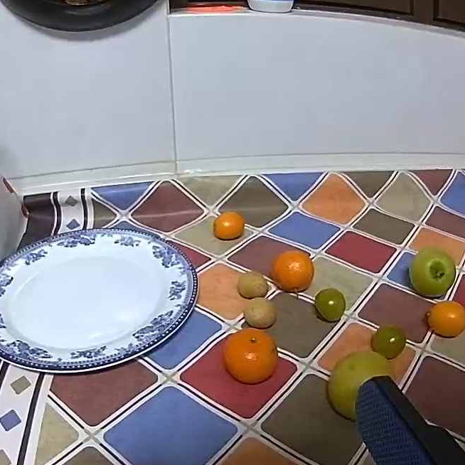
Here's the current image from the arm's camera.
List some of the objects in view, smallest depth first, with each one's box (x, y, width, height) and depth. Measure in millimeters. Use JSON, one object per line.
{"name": "green apple", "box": [327, 351, 65, 69], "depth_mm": 269}
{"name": "orange tangerine", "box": [223, 328, 55, 57], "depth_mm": 307}
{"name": "green apple", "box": [408, 247, 48, 51], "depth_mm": 370}
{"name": "orange tangerine", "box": [270, 250, 44, 42], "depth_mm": 392}
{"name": "orange tangerine", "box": [213, 211, 32, 29], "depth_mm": 485}

